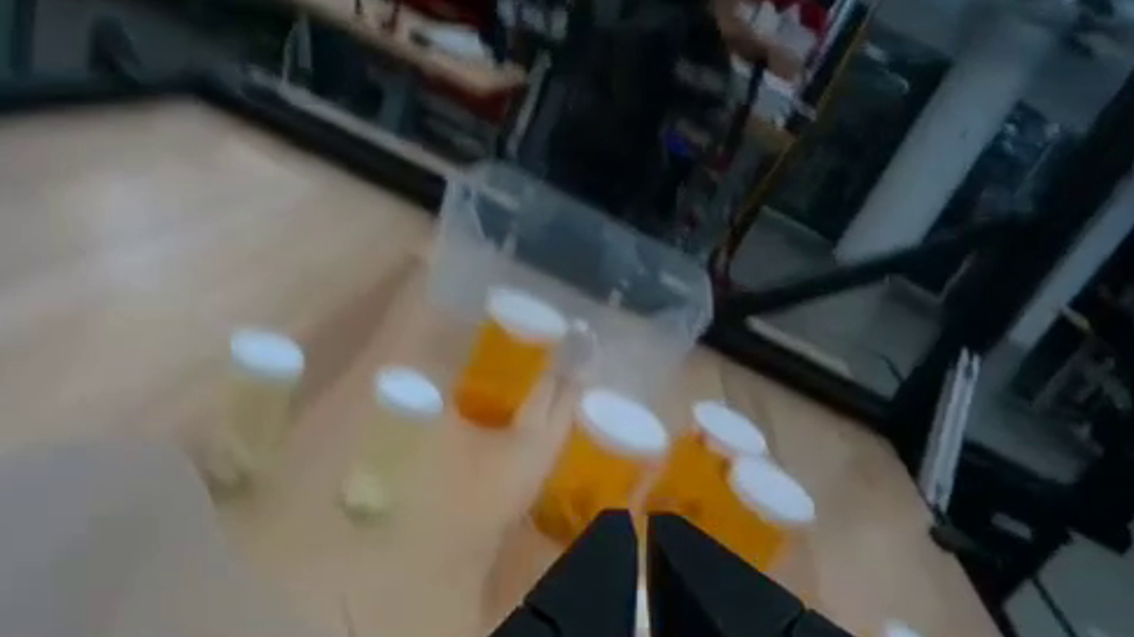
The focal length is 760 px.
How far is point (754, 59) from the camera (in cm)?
49.1
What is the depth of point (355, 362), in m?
0.42
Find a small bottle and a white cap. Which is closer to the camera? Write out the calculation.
Small bottle: at (409, 397), depth ≈ 29.8 cm
White cap: at (621, 423), depth ≈ 35.3 cm
Compare the depths: 29.8 < 35.3
Answer: small bottle
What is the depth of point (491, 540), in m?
0.35
